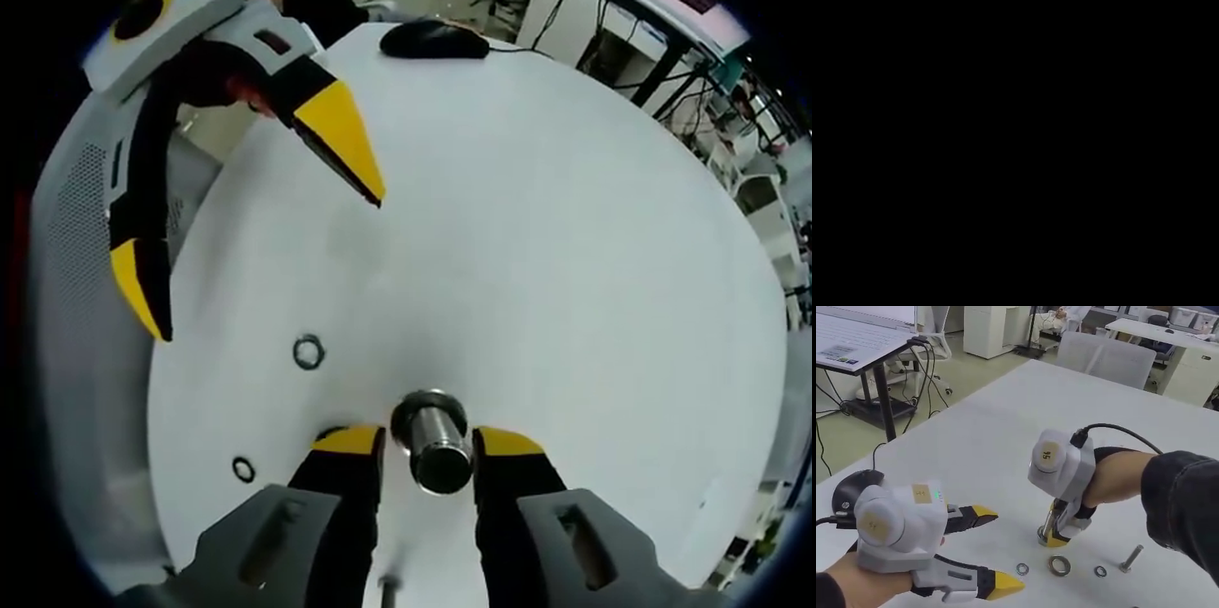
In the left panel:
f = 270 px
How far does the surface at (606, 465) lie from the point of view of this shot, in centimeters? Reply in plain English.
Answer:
Measured from the camera, the surface at (606, 465) is 12.4 cm away.
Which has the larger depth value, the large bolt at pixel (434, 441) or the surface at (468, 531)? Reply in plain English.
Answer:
Between the large bolt at pixel (434, 441) and the surface at (468, 531), the greater distance from the camera belongs to the surface at (468, 531).
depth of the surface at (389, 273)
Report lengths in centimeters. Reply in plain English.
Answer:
The distance from the camera to the surface at (389, 273) is 14.8 cm.
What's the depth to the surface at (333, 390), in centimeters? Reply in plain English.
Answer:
In this image, the depth of the surface at (333, 390) is roughly 13.7 cm.
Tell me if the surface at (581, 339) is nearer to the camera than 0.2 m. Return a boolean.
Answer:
True
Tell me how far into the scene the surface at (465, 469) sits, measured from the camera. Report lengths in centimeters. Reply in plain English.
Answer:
From the viewpoint of this photo, the surface at (465, 469) is 6.9 cm away.
